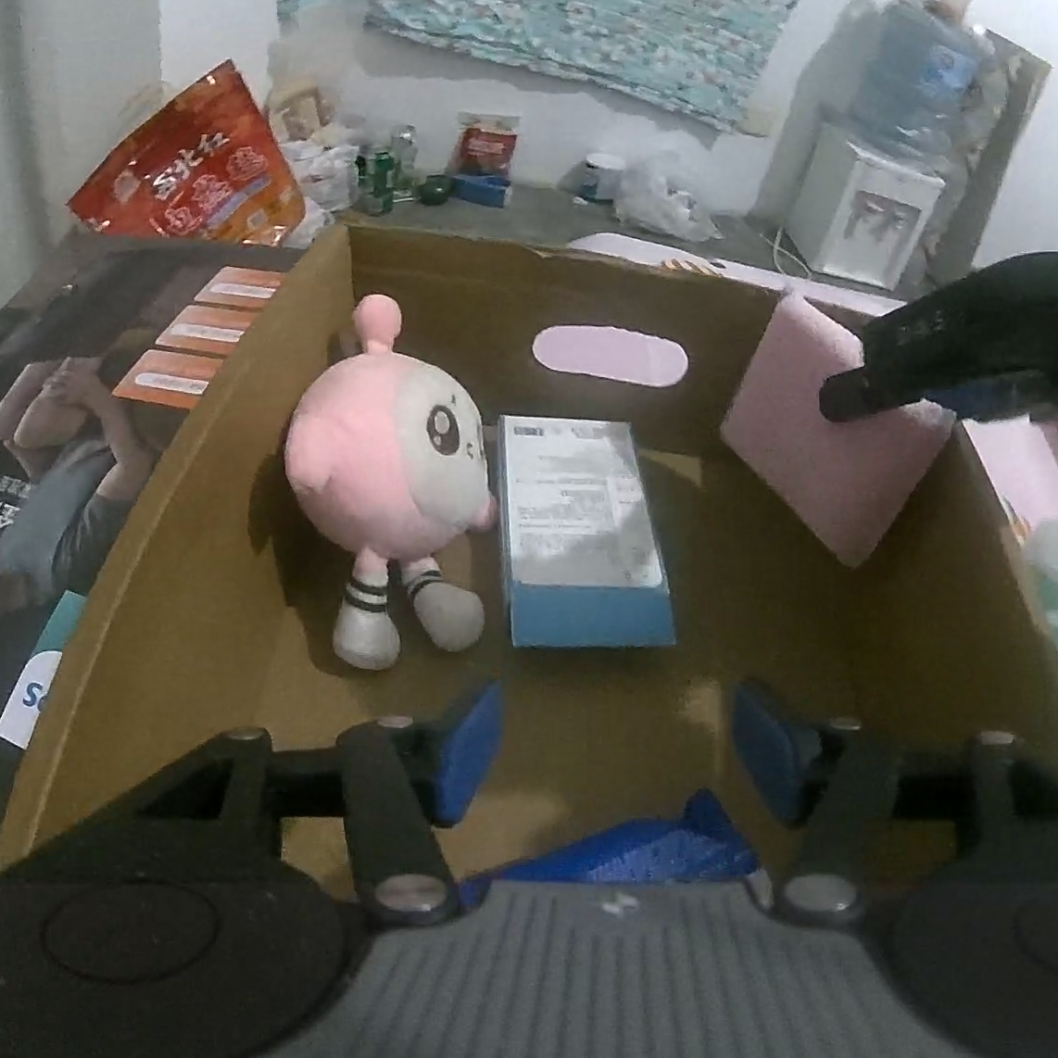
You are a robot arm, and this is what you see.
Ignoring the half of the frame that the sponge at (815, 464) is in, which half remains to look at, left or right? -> left
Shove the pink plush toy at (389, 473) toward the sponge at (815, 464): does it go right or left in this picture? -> right
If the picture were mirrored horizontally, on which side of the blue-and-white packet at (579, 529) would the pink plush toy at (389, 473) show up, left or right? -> right
